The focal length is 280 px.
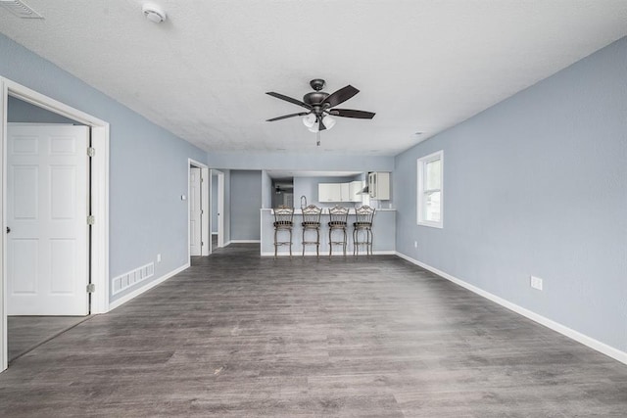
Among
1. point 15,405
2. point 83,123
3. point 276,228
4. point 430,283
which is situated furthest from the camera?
point 276,228

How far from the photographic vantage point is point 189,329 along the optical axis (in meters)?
2.55

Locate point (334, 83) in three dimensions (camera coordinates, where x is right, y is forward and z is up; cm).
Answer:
(21, 271, 124)

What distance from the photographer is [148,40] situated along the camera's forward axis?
2.02 m

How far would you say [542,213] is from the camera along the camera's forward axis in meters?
2.70

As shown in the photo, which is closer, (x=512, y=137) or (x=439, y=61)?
(x=439, y=61)

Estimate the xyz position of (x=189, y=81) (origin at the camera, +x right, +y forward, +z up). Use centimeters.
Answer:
(-122, 270, 125)

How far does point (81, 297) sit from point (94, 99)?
6.73 ft

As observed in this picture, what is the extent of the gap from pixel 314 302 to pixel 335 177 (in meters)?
7.40

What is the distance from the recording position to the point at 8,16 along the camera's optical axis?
176 centimetres

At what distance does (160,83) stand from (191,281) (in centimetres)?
281

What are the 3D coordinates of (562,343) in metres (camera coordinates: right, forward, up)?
(2.09, 2.31, -1.13)

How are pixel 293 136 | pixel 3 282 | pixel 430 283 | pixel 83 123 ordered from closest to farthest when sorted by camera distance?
pixel 3 282
pixel 83 123
pixel 430 283
pixel 293 136

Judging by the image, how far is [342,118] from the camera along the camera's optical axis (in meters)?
3.88

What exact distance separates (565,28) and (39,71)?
396 cm

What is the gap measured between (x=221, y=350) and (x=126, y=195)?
230 centimetres

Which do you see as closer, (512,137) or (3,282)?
(3,282)

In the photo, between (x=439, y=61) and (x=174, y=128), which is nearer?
(x=439, y=61)

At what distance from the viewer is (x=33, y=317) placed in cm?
277

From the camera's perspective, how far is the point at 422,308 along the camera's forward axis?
10.0 feet

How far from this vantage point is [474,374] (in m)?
1.87

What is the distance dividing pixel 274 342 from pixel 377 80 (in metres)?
2.58

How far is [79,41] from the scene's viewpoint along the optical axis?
2031 millimetres
